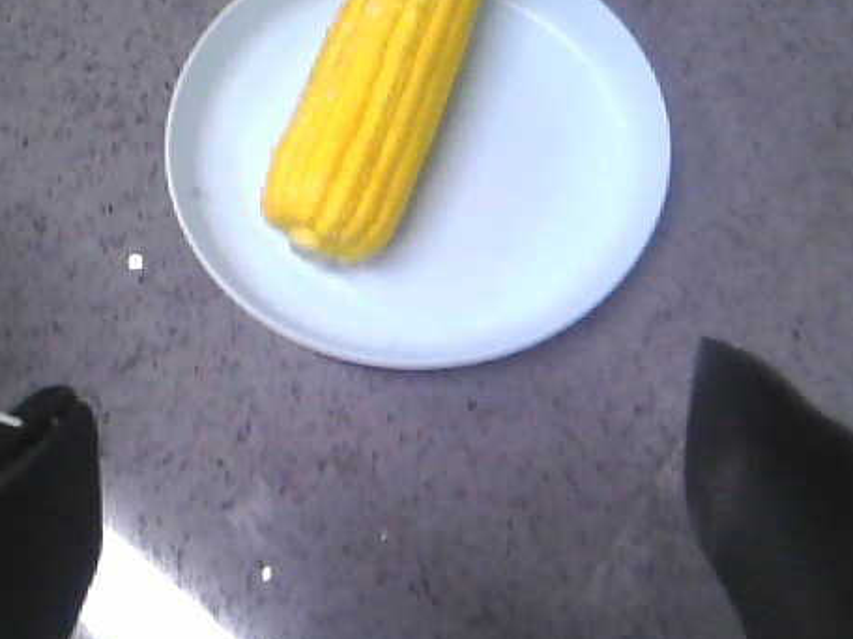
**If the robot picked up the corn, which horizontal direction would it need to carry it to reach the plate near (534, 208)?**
right

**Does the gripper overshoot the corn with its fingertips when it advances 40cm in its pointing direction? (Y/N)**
Y.

